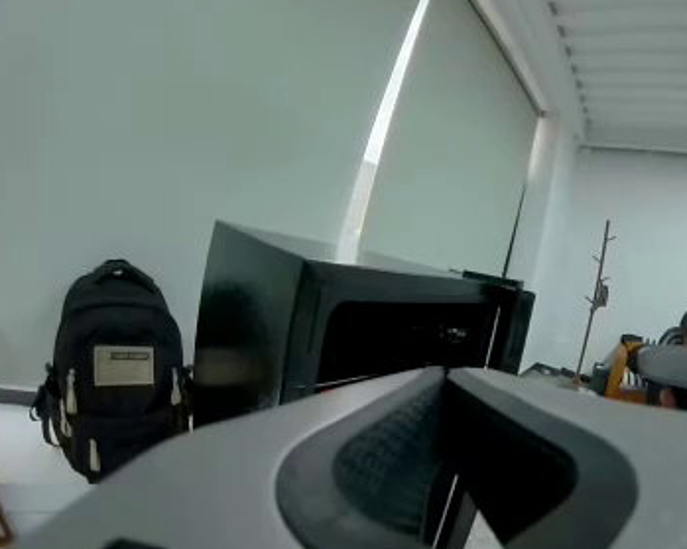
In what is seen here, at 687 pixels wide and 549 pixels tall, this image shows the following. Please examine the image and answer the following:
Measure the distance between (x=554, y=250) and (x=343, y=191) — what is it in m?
2.47

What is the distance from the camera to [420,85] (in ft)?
3.90

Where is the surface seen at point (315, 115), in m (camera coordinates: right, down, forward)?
(-0.120, -0.538, 0.963)

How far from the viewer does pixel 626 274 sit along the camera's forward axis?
2245 mm

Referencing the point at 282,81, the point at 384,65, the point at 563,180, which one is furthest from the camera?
the point at 563,180

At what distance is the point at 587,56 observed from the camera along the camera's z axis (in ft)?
4.77

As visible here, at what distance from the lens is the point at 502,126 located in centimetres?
173.9

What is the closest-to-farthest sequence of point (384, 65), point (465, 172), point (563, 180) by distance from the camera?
point (384, 65), point (465, 172), point (563, 180)

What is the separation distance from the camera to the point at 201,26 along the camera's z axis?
0.67 metres

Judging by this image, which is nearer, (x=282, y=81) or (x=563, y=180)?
(x=282, y=81)

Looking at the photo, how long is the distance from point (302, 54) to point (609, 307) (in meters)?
3.57

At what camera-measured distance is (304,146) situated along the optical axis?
979 mm

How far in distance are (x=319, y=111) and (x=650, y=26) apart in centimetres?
236.9

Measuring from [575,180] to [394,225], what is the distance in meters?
2.91

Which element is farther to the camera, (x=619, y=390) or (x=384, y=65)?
(x=619, y=390)

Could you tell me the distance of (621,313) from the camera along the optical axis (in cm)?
228.8

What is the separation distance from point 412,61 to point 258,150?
0.83m

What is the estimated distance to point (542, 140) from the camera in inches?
83.82

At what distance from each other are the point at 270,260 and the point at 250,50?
82.3 cm

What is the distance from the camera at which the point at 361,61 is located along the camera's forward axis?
0.98 meters

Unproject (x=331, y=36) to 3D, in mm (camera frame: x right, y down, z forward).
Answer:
(-99, -827, 885)

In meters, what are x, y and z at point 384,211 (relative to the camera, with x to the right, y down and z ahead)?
(0.172, -0.274, 1.276)

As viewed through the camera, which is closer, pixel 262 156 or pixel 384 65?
pixel 262 156
